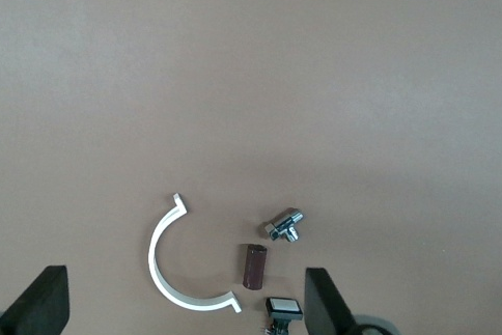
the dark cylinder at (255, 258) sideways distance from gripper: 2.9 in to the right
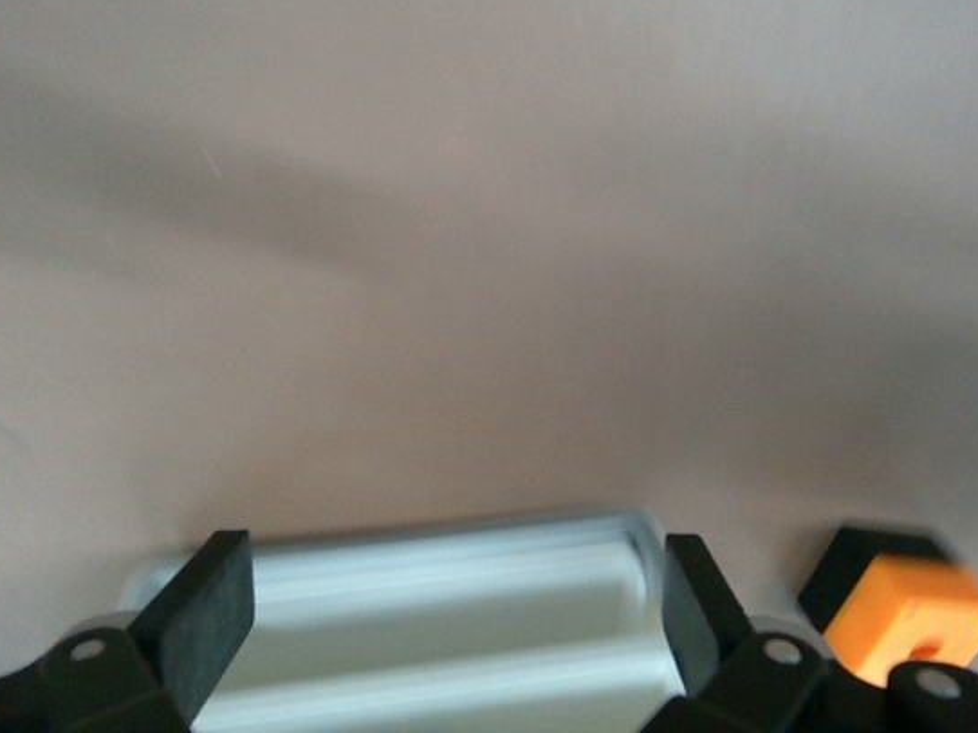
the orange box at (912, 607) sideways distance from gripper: 9.5 in to the right
